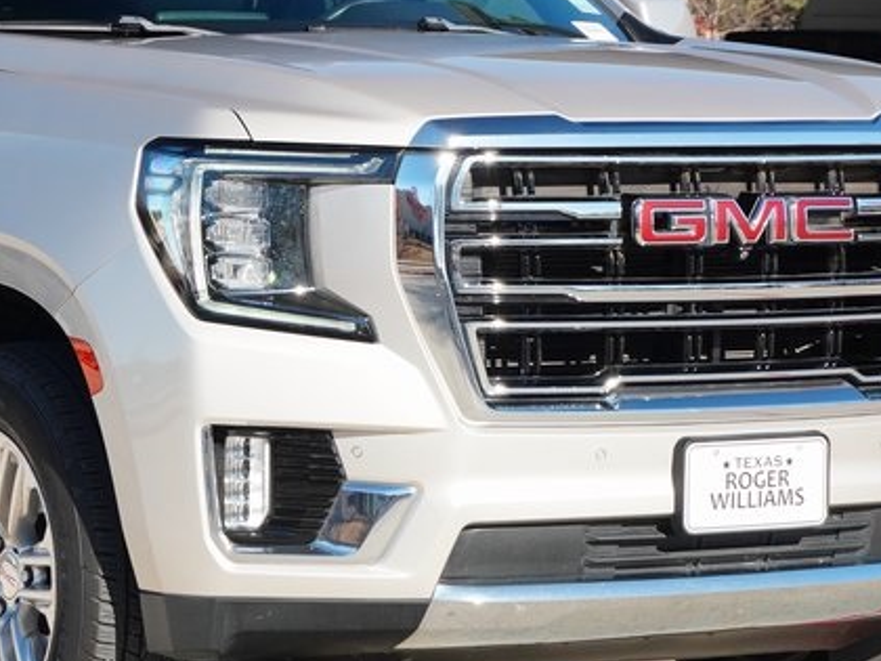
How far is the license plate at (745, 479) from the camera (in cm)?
739.9
